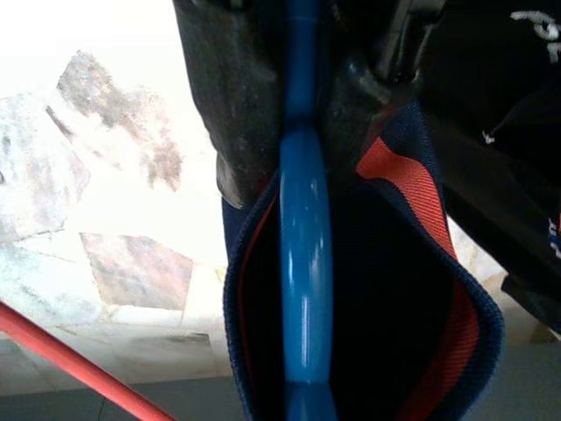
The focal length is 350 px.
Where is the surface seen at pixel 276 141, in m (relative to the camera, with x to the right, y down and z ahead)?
(-0.001, -0.014, 0.066)

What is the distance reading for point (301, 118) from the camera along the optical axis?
2.47 inches

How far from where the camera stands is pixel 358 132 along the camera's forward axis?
6.3 cm

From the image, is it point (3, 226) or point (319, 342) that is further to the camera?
point (3, 226)

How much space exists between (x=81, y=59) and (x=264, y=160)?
0.775 meters

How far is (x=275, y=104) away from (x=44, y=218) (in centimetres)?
98.8

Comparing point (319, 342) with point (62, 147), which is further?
point (62, 147)

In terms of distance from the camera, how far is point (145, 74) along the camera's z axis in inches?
27.53

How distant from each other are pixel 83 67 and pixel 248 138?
77.7 cm

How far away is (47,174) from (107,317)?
0.483 m

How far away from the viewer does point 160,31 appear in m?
0.659

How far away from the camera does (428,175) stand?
100mm

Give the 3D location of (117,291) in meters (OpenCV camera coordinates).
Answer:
(-0.477, 0.216, 1.003)

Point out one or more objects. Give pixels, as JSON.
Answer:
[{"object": "blue hanger", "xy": [304, 254]}]

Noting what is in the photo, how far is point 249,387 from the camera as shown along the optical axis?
0.225 ft

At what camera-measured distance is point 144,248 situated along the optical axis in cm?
93.1

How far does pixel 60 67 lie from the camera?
677mm

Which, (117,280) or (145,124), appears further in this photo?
(117,280)
